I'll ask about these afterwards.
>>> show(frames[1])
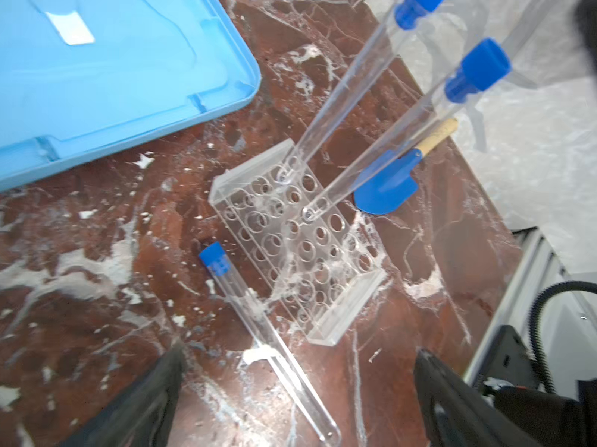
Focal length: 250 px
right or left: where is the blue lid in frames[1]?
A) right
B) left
A) right
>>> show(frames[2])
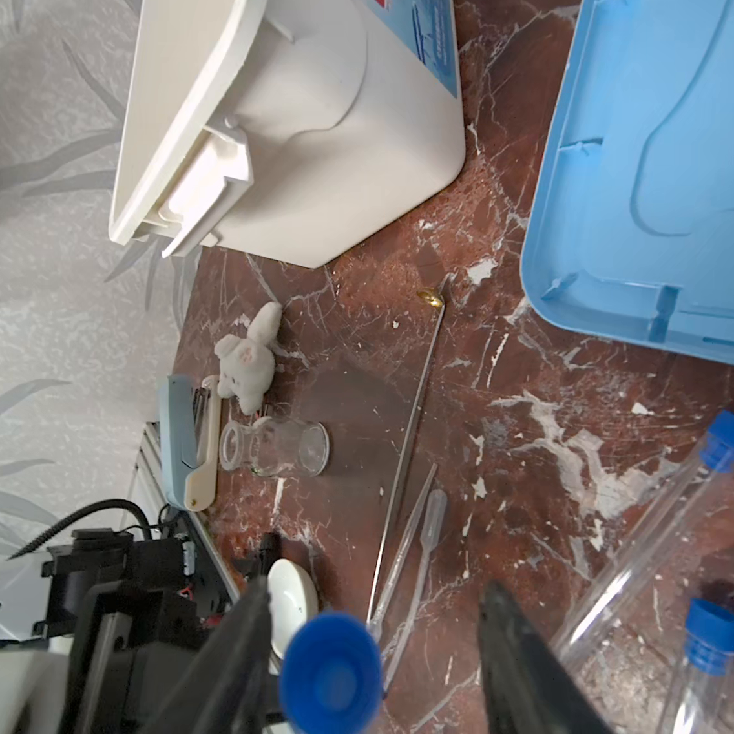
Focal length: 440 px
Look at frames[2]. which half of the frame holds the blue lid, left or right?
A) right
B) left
A) right
